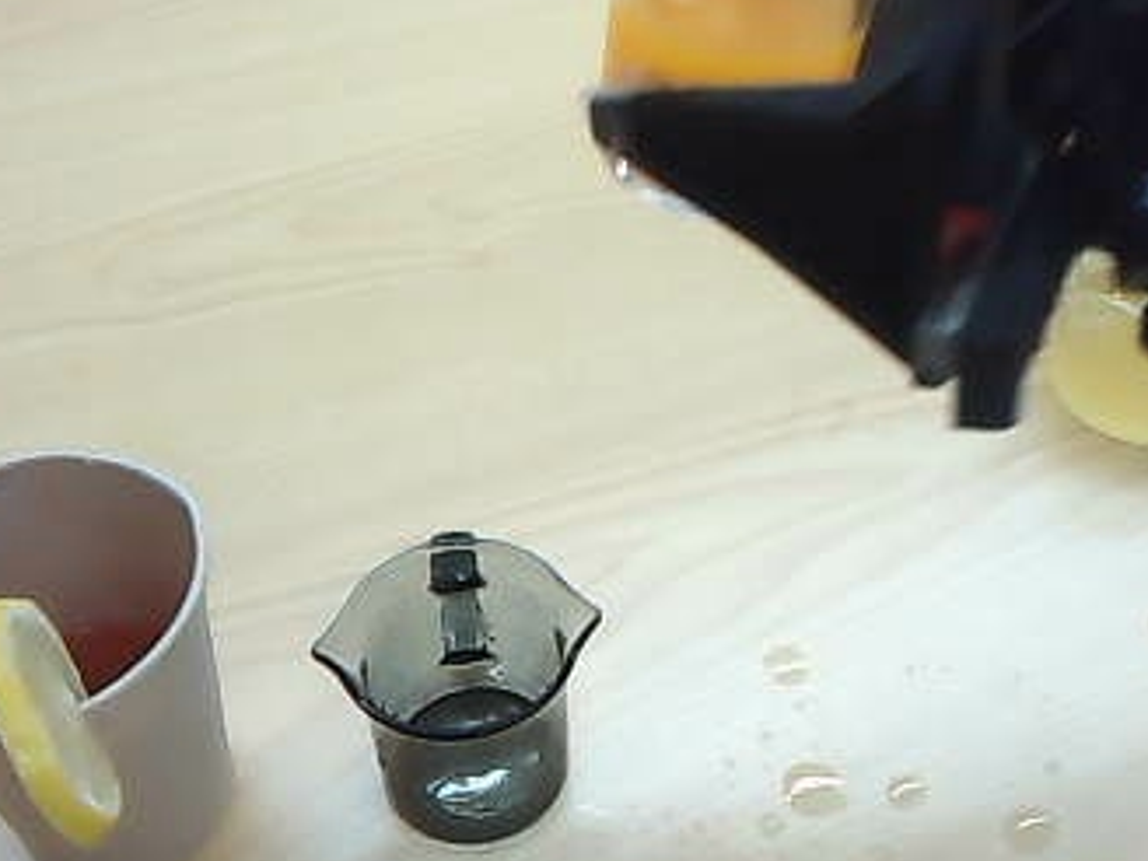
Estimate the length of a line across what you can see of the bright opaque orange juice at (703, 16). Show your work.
Real span: about 4.8 cm
Opposite edges: (609, 18), (861, 13)
Span in pixels = sqrt((861 - 609)^2 + (18 - 13)^2) = 252 px
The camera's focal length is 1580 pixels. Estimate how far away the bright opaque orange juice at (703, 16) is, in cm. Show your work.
Distance = focal length * real span / span in pixels = 1580 * 4.8 / 252 = 30.1 cm
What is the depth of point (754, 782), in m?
0.43
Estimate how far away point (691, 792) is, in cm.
42.9
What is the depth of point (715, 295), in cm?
55.6
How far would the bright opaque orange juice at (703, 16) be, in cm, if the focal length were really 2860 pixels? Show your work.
Distance = focal length * real span / span in pixels = 2860 * 4.8 / 252 = 54.5 cm
